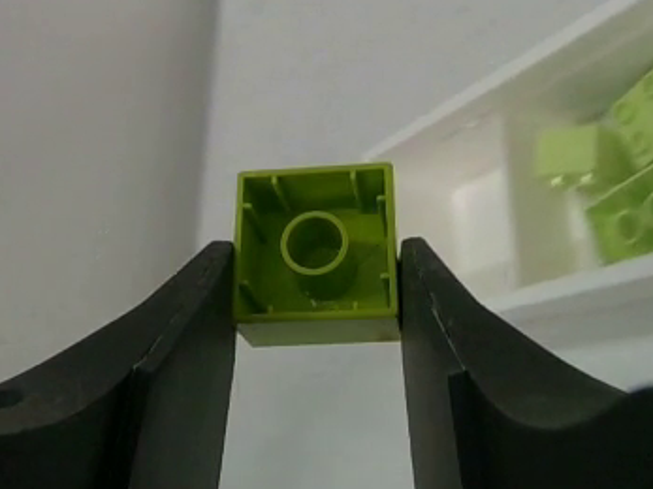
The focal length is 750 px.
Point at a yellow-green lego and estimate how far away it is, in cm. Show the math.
Location: (315, 228)
Edges: (311, 168), (317, 342)
Size in the image = sqrt((317 - 311)^2 + (342 - 168)^2) = 174 px
Actual size ≈ 3.5 cm
Distance = focal length * actual size / size in the image = 750 * 3.5 / 174 = 15.1 cm
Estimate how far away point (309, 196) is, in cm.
15.7
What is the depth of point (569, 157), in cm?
29.8
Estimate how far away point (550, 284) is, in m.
0.263
